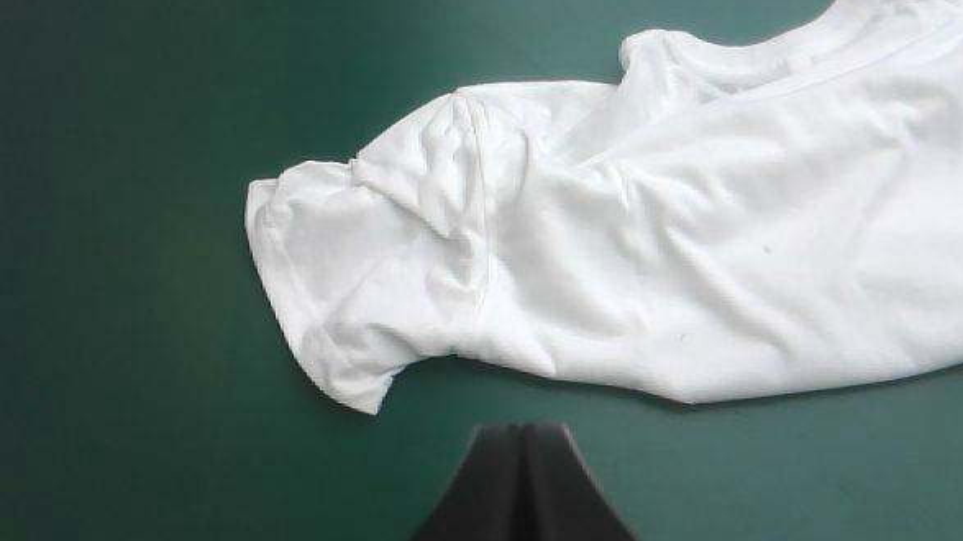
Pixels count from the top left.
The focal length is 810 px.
Query: How far in front of the end effector tip, along its axis, is the sleeve in cm?
Result: 35.5
Query: How far is the white T-shirt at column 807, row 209 laterally from where the fingertips are in cm?
Result: right 16.9
Query: how much further does the gripper need to advance to be level with the white T-shirt
In cm, please.
Result: 35.0
Query: In which lateral direction, left or right, does the sleeve sit relative to the gripper?
Result: left
